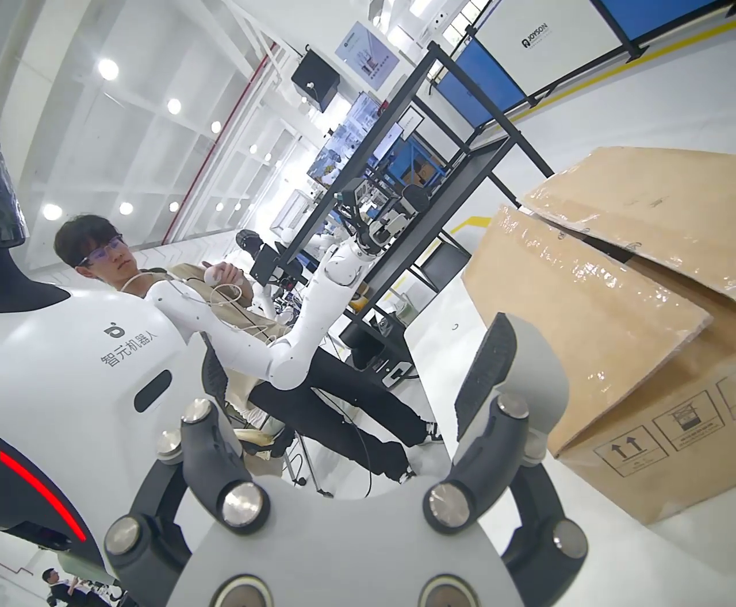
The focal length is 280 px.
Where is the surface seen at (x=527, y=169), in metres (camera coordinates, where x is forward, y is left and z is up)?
(2.264, -1.433, 1.210)

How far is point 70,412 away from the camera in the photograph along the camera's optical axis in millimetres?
245

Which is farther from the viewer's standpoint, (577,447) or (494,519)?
(494,519)

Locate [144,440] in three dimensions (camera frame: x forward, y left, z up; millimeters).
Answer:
(299, 234, -139)

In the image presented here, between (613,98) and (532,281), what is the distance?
2.72 meters

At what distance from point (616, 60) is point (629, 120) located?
1107 millimetres

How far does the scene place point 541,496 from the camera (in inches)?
2.91

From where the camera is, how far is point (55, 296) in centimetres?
30.2

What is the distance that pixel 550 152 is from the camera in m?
2.10

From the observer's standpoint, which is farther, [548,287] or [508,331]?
[548,287]

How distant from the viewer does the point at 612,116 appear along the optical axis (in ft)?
5.47

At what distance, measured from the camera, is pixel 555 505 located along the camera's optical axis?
0.236 feet

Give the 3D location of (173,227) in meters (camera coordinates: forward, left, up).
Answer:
(4.848, 3.300, 1.480)

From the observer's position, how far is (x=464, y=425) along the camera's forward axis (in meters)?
0.09

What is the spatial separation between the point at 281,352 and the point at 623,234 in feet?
1.96

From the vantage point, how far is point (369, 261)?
62.2 centimetres

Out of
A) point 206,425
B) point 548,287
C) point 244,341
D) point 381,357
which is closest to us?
point 206,425

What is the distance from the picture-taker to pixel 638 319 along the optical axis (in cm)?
15.1

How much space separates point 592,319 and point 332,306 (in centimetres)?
51.1

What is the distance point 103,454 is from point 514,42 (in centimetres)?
410.4

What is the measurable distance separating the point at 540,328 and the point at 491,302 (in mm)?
86

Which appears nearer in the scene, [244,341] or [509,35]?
[244,341]

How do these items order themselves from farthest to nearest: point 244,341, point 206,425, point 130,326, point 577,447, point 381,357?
point 381,357
point 244,341
point 130,326
point 577,447
point 206,425
